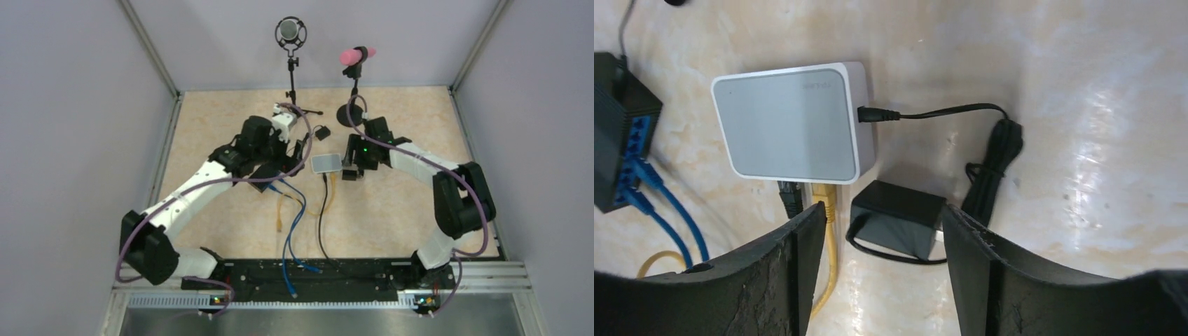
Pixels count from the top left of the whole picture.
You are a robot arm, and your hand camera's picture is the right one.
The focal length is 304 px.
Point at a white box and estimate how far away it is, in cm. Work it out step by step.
Position in the image: (790, 119)
Edge pixels: (788, 67), (801, 181)
Span in pixels = √((801 − 788)² + (181 − 67)²) = 115 px
Real span ≈ 6.9 cm
Depth = focal length × real span / span in pixels = 304 × 6.9 / 115 = 18.2 cm
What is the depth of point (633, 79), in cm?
24.8
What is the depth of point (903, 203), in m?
0.173
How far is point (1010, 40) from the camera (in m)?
0.146
